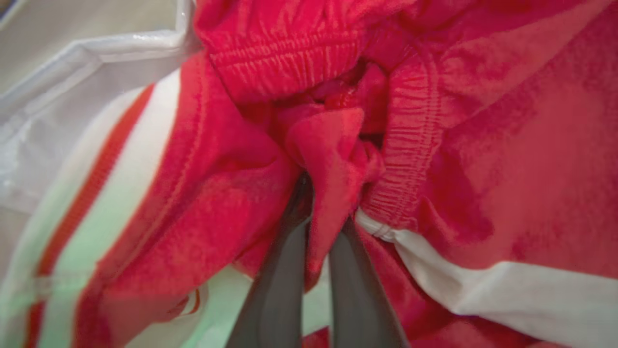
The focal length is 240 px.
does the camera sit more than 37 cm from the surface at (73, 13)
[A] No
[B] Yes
[A] No
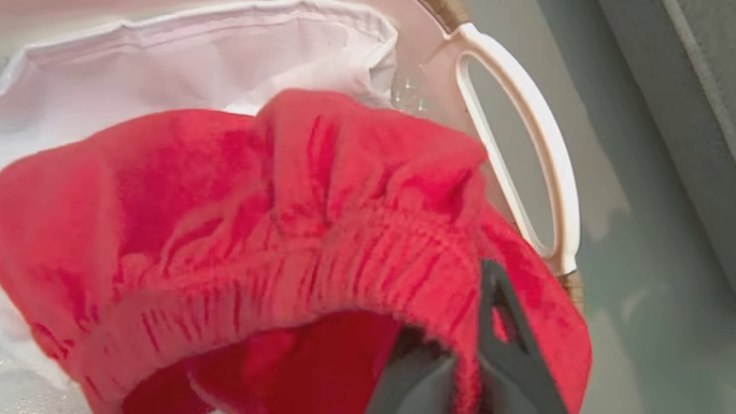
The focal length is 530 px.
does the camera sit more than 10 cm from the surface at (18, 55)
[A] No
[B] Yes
[B] Yes
